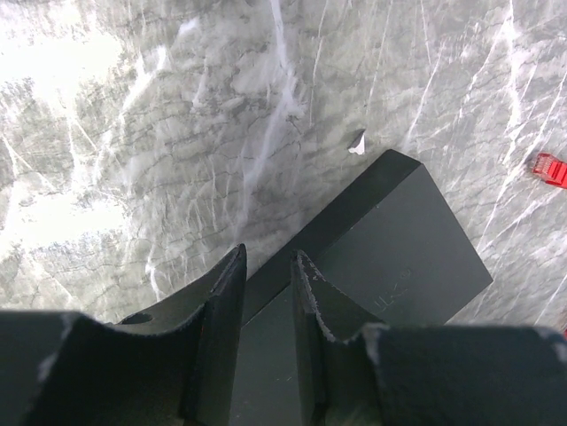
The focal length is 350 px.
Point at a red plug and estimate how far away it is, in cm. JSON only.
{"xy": [550, 169], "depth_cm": 20.3}
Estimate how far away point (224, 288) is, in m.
0.10
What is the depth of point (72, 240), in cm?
14.2
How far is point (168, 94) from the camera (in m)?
0.13
